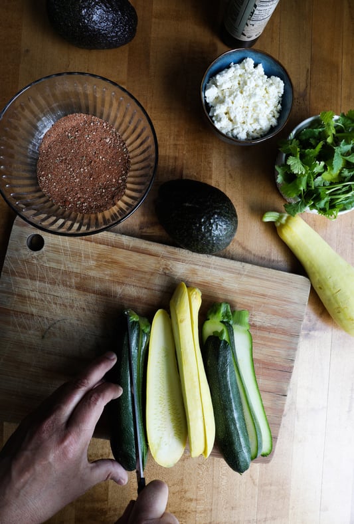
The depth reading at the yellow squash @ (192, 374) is 81.6 centimetres.
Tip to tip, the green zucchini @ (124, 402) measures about 18.9 centimetres.
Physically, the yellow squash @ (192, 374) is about 20.6 centimetres in length.
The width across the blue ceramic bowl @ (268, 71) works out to 11.8 centimetres.
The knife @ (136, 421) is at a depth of 80.4 centimetres.
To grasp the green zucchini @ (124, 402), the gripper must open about 4.4 centimetres.
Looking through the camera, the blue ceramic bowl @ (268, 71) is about 84.9 centimetres away.
